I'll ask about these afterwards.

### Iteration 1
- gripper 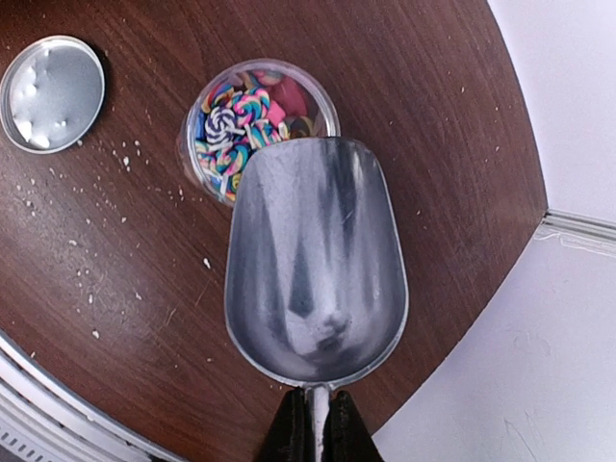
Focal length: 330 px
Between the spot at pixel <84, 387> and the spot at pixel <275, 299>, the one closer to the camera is the spot at pixel <275, 299>.
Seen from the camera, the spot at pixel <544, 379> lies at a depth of 14.9 inches.
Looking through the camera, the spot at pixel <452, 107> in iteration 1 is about 14.0 inches away.

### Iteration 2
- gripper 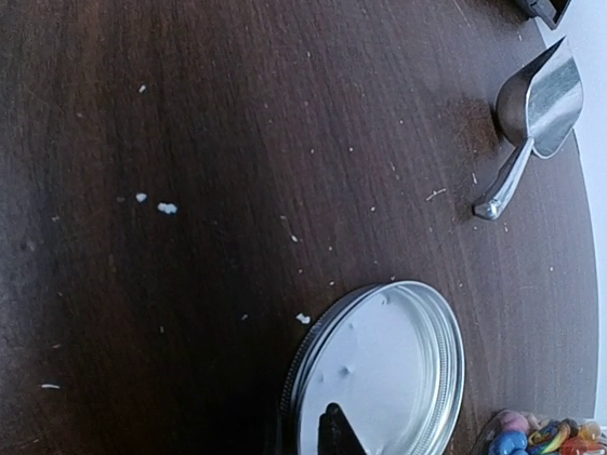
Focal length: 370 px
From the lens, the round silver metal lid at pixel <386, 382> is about 4.7 inches away.
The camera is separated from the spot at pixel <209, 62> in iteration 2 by 3.8 inches.
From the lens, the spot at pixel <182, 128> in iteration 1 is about 9.0 inches away.
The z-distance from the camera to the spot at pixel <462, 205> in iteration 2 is 6.7 inches.
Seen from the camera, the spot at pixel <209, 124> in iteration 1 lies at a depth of 7.7 inches.
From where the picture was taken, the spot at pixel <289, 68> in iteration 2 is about 4.5 inches away.
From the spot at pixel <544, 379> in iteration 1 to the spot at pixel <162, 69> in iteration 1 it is 24.2 inches.
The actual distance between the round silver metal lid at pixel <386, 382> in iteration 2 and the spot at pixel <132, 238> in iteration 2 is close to 3.8 inches.
